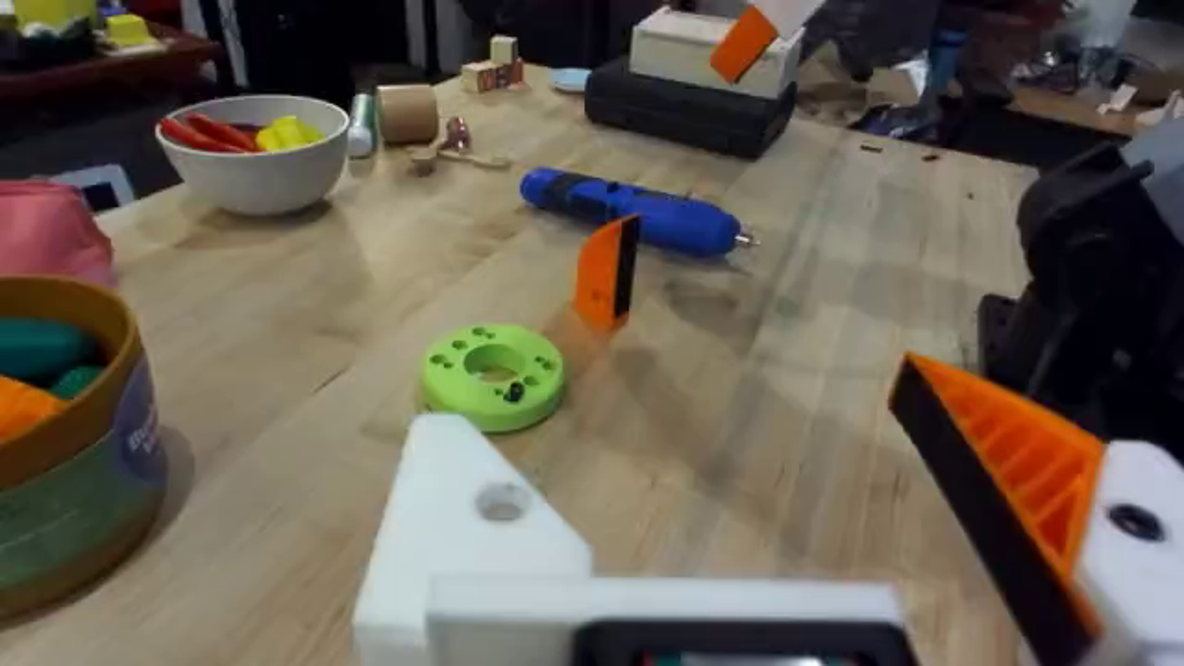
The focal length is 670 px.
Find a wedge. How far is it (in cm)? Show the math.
Position in the image: (607, 272)
Edge pixels: (577, 269), (634, 277)
Apparent span = sqrt((634 - 577)^2 + (277 - 269)^2) = 58 px
Actual span ≈ 4.1 cm
Distance from the camera = focal length * actual span / apparent span = 670 * 4.1 / 58 = 47.4 cm
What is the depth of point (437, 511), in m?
0.14
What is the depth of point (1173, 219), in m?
0.34
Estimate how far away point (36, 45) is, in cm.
117.8
